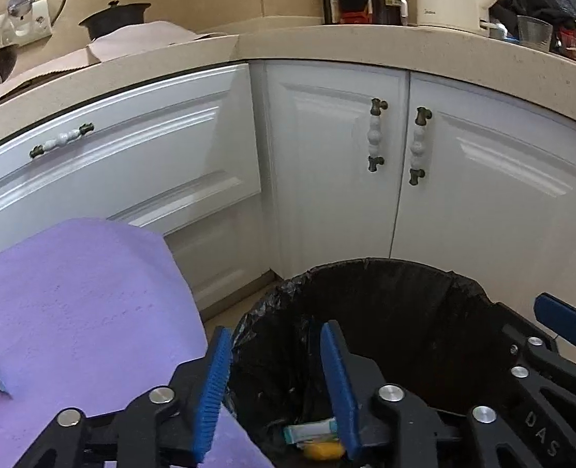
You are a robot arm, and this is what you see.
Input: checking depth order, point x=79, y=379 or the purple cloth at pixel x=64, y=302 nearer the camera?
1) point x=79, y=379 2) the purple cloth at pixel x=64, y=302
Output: 1)
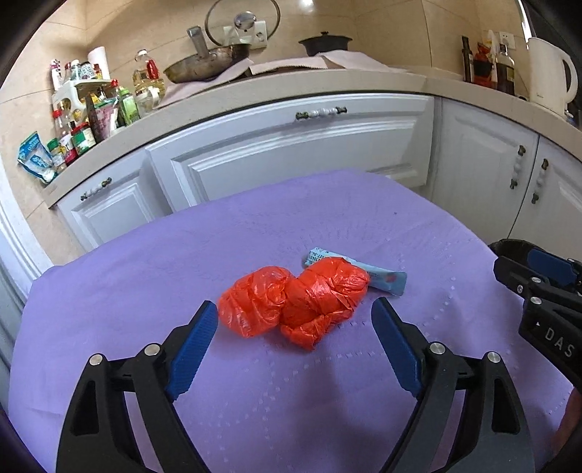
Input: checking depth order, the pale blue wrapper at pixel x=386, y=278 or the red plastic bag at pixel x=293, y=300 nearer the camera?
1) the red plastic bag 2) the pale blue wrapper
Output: 1)
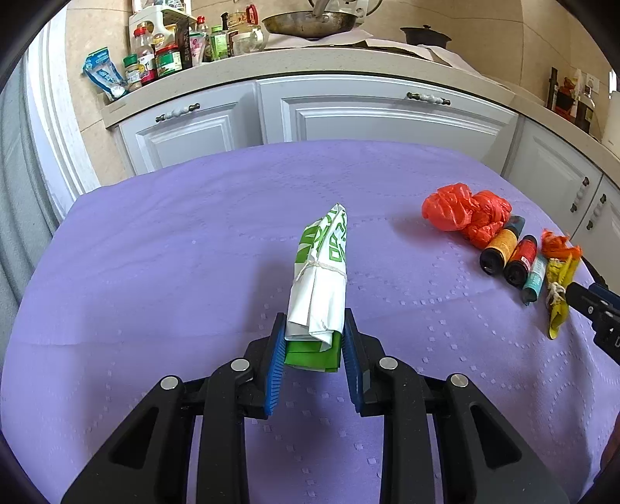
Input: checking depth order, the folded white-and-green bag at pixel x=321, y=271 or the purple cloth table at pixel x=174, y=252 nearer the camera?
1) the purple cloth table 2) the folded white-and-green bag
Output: 2)
